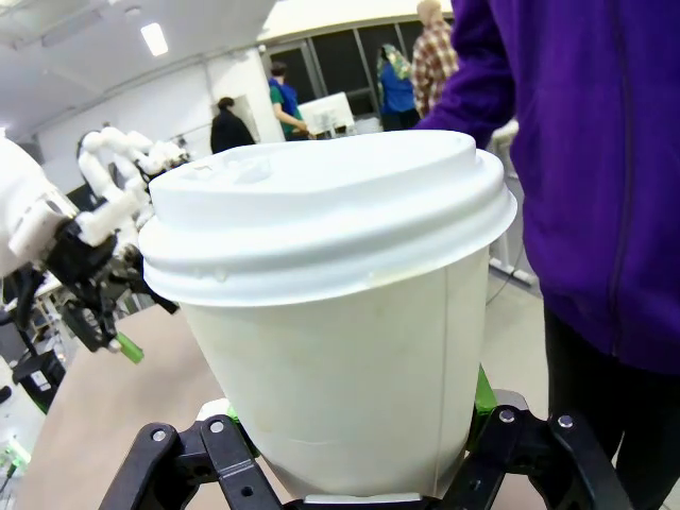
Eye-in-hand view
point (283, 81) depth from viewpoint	405.0cm.
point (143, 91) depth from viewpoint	518.2cm.
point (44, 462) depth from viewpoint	37.3cm.
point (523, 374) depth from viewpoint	145.4cm.
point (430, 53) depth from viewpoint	206.8cm.
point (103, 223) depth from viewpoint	33.6cm.
